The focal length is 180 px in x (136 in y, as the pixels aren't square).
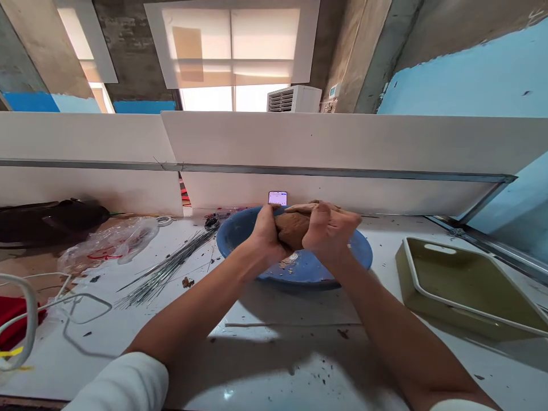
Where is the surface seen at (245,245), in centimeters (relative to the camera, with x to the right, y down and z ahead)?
(-4.4, 8.0, 26.3)

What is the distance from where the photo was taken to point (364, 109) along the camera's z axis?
1.901 metres

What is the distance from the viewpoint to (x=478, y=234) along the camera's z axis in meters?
0.962

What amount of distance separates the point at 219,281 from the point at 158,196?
0.668m

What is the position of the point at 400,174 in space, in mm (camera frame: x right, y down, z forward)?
(488, -161, 769)

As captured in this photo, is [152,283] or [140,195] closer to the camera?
[152,283]

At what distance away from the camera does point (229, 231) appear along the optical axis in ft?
1.556

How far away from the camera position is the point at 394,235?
0.770 meters

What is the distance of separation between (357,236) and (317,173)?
1.088 ft

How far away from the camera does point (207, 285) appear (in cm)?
25.0

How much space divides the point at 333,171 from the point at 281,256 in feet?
1.793

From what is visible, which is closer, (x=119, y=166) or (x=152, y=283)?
(x=152, y=283)

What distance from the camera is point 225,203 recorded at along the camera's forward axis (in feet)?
2.912

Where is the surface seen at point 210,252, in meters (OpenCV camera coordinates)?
(-0.209, 0.202, 0.551)

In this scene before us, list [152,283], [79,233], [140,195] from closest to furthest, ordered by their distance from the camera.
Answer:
[152,283]
[79,233]
[140,195]

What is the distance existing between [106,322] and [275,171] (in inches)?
27.14

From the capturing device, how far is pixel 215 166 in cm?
63.8

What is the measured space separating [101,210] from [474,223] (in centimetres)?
171.7

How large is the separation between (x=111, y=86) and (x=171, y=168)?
16.403ft

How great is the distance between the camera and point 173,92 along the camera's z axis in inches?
131.80

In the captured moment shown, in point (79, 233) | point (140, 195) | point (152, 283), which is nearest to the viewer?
point (152, 283)

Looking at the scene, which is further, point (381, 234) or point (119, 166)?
point (381, 234)

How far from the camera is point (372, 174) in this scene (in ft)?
2.460
